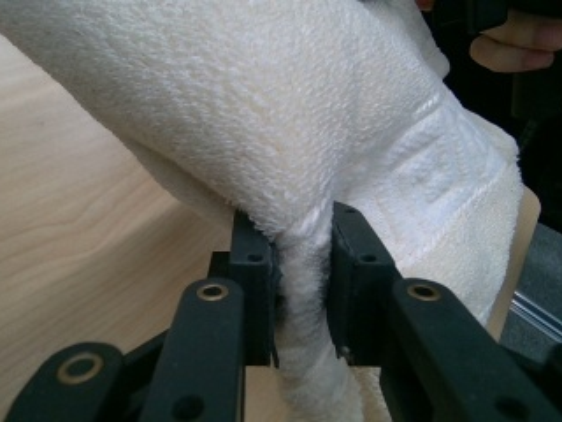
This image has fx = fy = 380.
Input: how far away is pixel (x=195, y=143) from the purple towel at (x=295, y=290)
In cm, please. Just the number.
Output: Not in the image.
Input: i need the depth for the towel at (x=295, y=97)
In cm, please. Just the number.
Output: 8.8
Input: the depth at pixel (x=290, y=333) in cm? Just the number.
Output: 8.8
